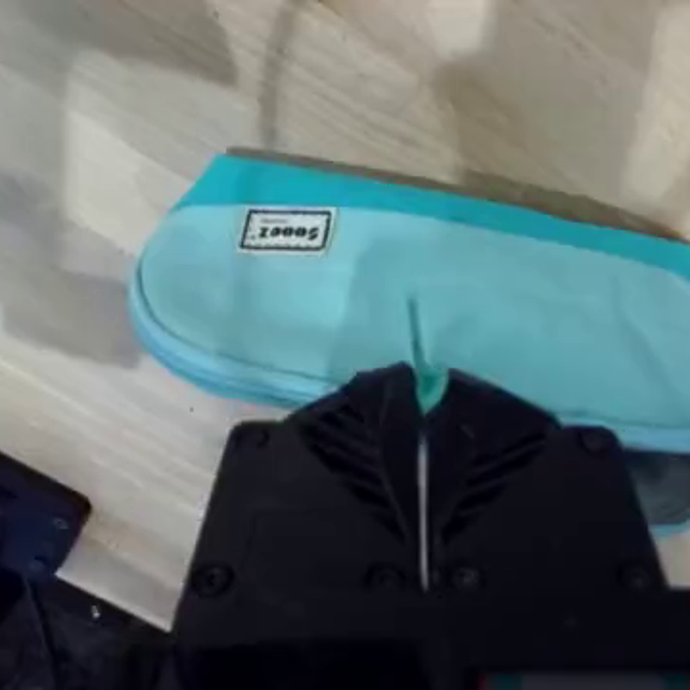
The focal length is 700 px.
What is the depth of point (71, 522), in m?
0.384
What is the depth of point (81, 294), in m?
0.327
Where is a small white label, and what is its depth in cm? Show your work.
Pixel: (284, 230)
Edge pixels: (242, 230), (328, 230)
Apparent size = 328 - 242 = 86 px
Real size ~ 3.2 cm
Depth = focal length * real size / apparent size = 700 * 3.2 / 86 = 26.0 cm
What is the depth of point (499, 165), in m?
0.280
